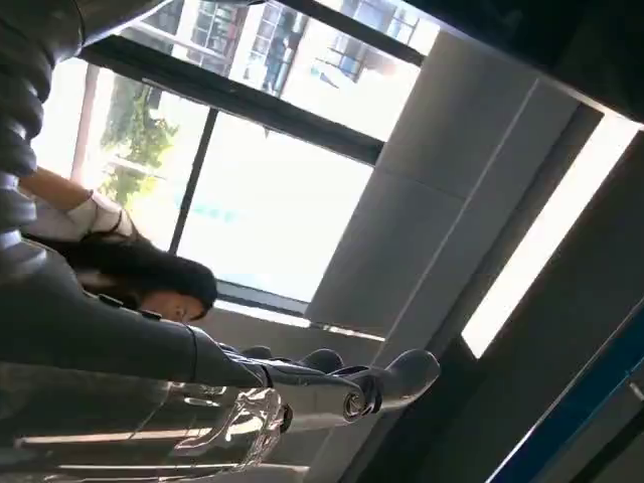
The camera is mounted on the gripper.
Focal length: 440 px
What's the depth of the spot at (222, 208) in this frame?
Roughly 2.93 metres
The spot at (433, 313) from the spot at (421, 66), distance?
Roughly 1.83 metres
Which sits further from the lens, the spot at (434, 232) or the spot at (421, 66)?
The spot at (434, 232)
does the spot at (433, 313) sit closer to the lens than the spot at (409, 136) does
No
depth of the spot at (412, 124)
Roughly 2.65 metres
distance from camera to the spot at (380, 224)?
Roughly 2.96 metres
I'd like to know the distance between the spot at (222, 208) and the spot at (434, 232).
Roughly 1.46 metres
